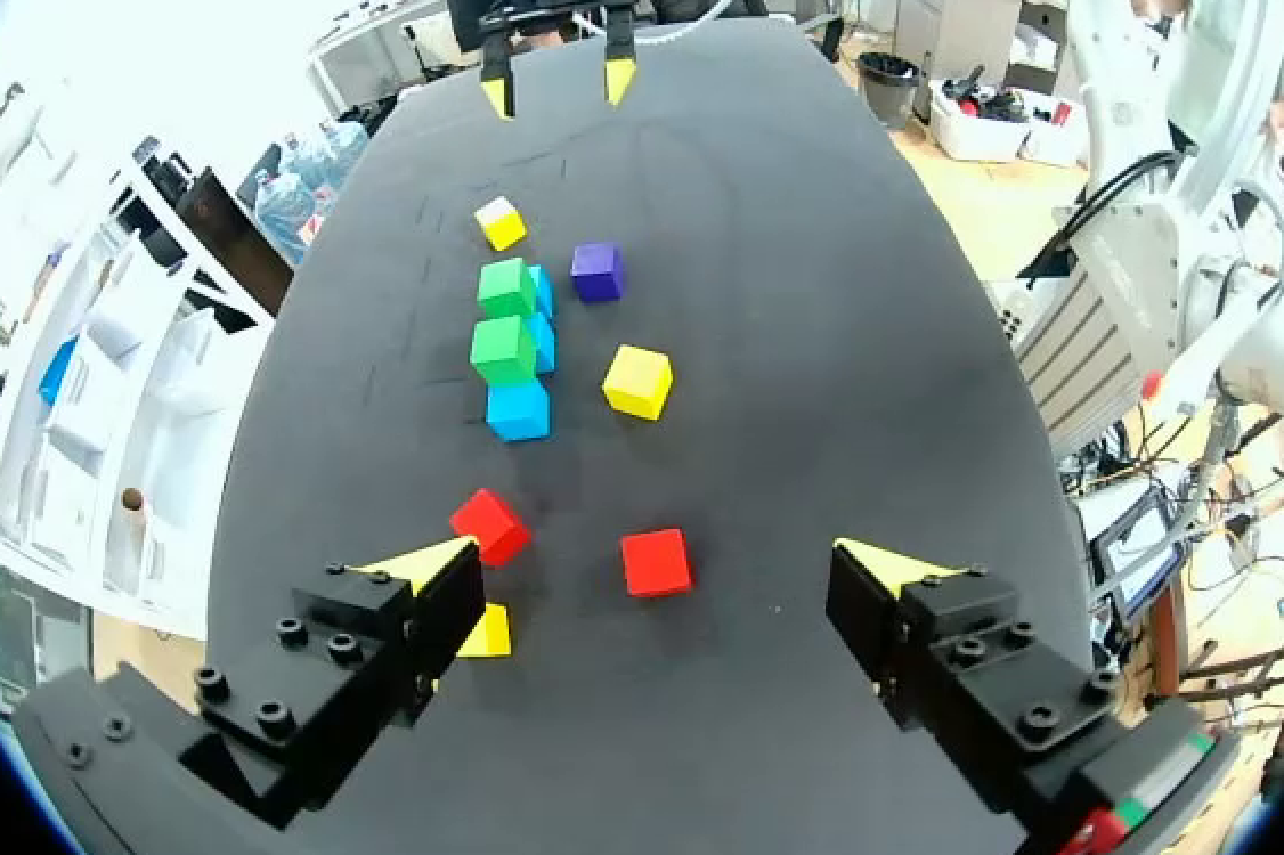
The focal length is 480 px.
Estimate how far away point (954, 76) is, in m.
1.403
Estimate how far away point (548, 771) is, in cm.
19.2
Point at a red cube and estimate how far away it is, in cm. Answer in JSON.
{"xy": [655, 559], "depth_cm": 22.5}
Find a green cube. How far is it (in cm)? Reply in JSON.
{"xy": [502, 349], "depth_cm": 26.6}
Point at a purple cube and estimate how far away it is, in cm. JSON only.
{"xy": [598, 258], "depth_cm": 33.2}
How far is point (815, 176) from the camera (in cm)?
39.6
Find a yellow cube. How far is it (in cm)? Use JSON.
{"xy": [639, 381], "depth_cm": 27.7}
